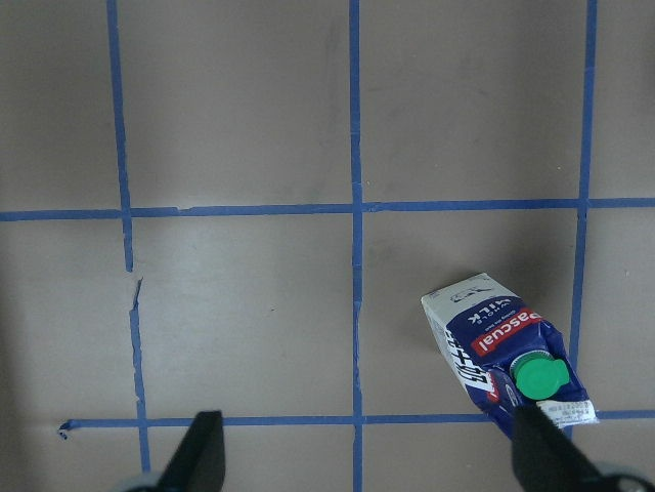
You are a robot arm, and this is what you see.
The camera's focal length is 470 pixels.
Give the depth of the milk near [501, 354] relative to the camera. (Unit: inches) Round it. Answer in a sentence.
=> From the lens, the milk near [501, 354] is about 13 inches away.
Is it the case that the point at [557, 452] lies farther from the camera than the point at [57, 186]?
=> no
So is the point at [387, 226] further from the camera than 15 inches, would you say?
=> yes
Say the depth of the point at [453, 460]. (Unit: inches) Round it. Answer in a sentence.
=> In this image, the depth of the point at [453, 460] is roughly 21 inches.
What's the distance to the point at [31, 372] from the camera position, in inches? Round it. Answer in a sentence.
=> The photo places the point at [31, 372] at a depth of 21 inches.
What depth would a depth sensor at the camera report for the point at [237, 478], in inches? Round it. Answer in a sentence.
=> The point at [237, 478] lies at roughly 22 inches from the camera.
